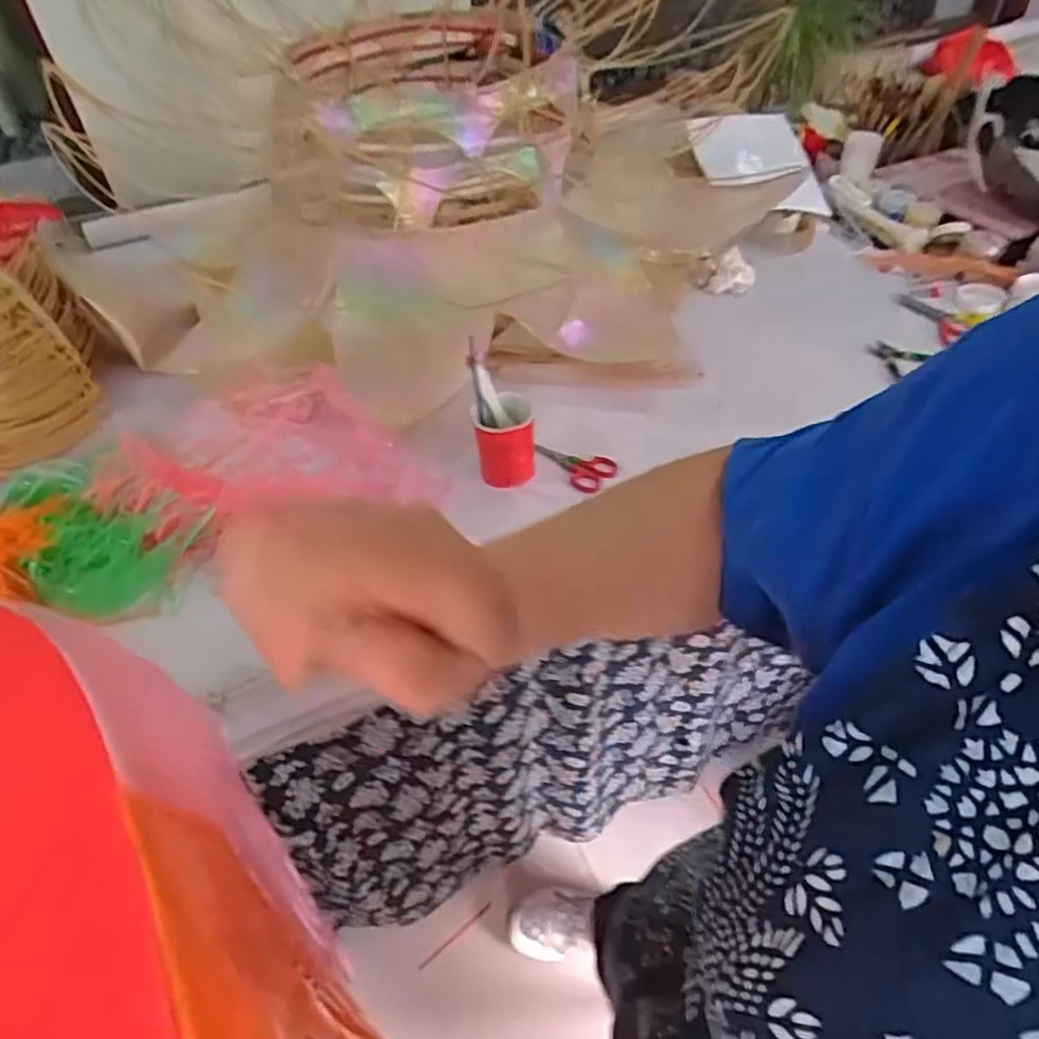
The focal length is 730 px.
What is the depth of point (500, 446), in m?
0.850
